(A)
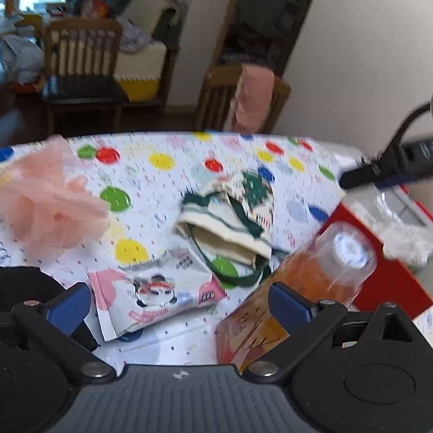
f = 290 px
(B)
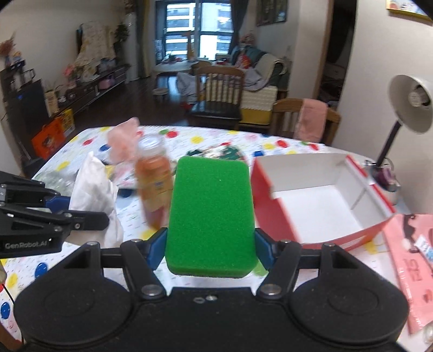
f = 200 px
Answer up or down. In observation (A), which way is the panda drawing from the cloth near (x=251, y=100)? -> down
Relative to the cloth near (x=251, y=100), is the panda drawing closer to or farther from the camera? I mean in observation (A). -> closer
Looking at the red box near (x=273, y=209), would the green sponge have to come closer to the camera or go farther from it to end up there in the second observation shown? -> farther
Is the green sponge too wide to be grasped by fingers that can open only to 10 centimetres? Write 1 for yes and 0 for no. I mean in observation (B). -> 0
